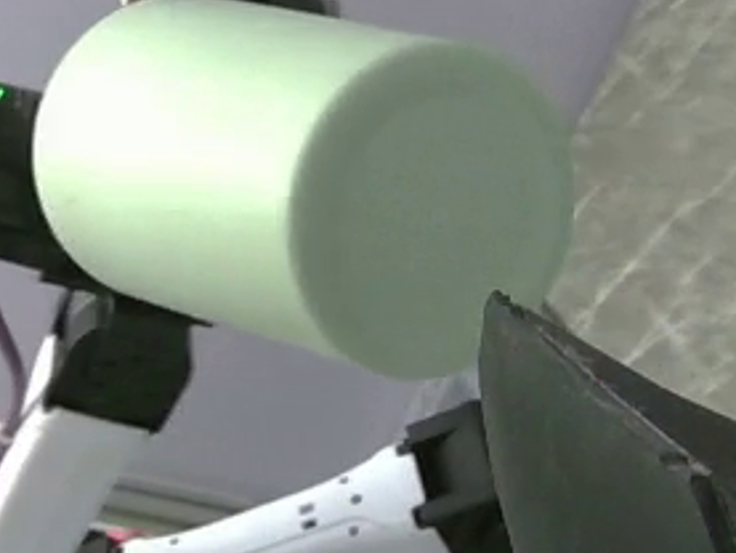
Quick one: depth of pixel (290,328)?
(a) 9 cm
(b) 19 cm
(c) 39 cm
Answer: b
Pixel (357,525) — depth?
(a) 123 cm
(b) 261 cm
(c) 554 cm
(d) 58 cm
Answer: d
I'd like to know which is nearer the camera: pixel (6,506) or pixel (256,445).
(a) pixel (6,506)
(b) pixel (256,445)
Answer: a
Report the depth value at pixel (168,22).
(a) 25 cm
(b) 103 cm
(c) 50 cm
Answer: a
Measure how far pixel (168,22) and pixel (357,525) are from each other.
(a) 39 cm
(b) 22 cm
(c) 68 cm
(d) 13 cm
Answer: a
